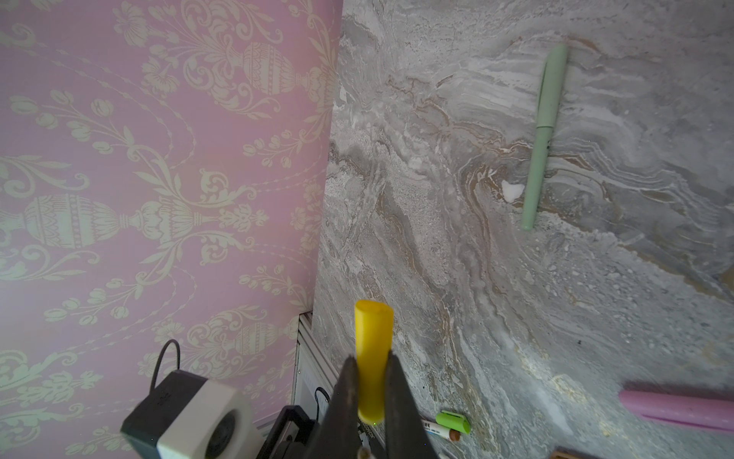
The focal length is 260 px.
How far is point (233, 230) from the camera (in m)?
0.530
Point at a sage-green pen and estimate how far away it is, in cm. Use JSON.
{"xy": [554, 70], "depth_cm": 20.3}
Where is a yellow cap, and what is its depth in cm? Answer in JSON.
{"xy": [373, 314], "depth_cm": 8.3}
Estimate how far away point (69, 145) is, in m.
0.371
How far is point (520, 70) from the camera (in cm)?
23.3
